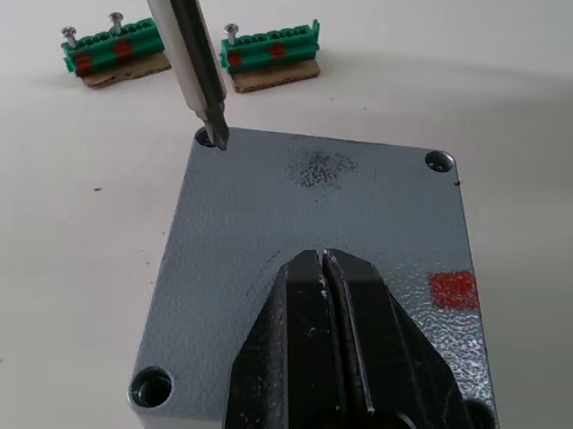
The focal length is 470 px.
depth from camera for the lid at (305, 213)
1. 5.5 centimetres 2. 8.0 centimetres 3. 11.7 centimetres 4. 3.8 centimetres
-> 3
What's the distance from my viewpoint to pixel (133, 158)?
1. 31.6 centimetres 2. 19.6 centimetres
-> 2
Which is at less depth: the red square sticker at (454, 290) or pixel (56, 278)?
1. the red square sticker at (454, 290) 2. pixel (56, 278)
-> 1
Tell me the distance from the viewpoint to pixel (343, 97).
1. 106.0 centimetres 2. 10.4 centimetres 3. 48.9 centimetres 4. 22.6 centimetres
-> 4
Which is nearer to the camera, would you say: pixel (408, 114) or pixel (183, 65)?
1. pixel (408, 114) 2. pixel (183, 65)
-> 2
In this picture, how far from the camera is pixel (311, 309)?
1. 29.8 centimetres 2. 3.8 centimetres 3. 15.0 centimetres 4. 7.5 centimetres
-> 4
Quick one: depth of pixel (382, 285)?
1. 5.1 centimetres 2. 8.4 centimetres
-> 2
